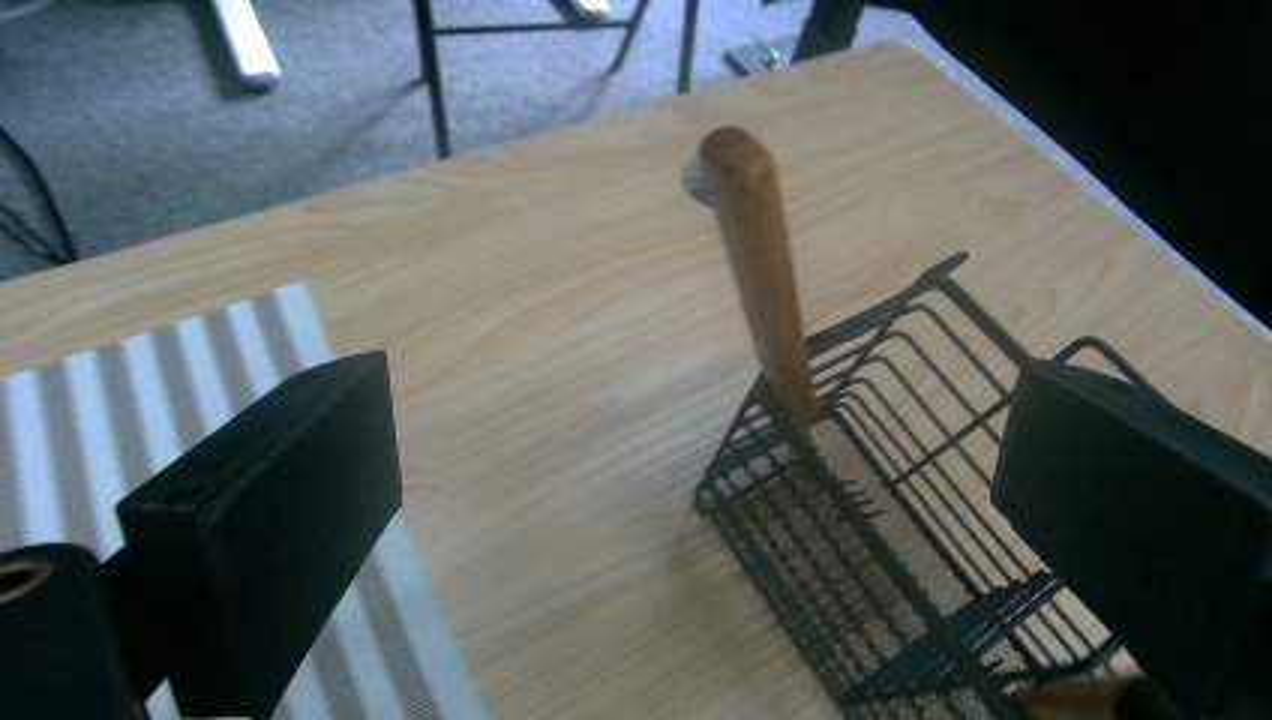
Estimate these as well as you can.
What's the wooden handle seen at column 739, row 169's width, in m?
0.012 m.

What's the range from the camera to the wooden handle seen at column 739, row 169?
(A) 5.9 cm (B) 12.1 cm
B

